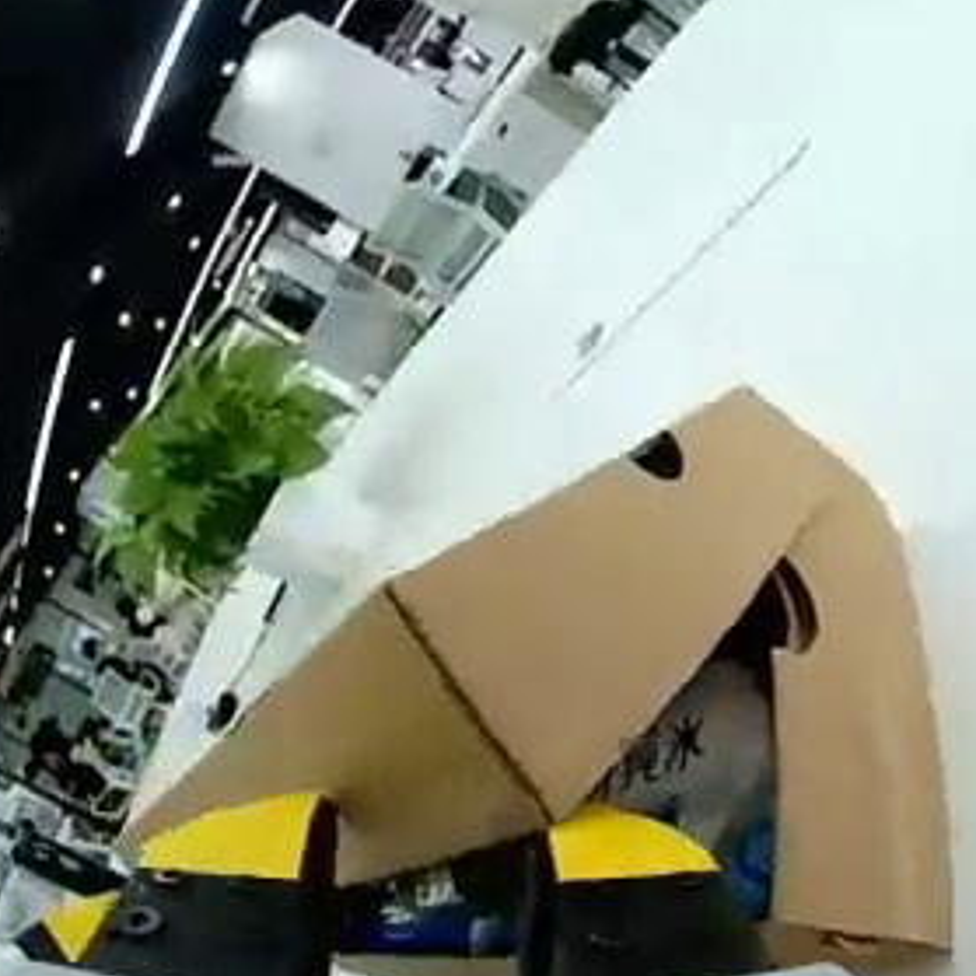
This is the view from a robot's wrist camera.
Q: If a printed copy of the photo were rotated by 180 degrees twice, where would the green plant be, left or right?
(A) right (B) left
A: (B)
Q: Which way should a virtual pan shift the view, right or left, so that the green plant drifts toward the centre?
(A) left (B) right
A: (A)
